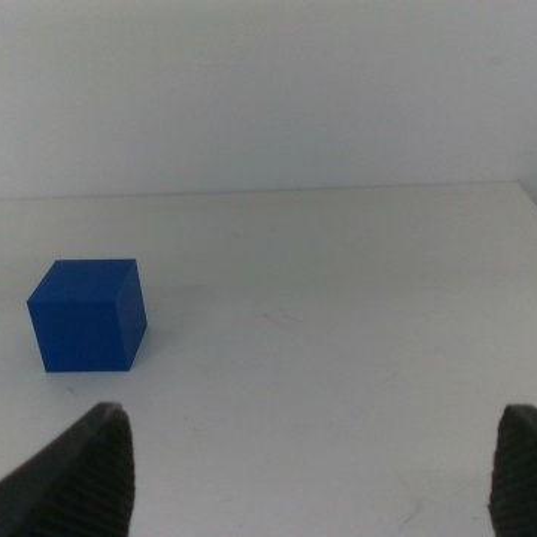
Query: Would you need to slide right to line up with the blue cube? Answer yes or no.
Result: No.
Query: Report the depth value at the blue cube.
Result: 15.2 inches.
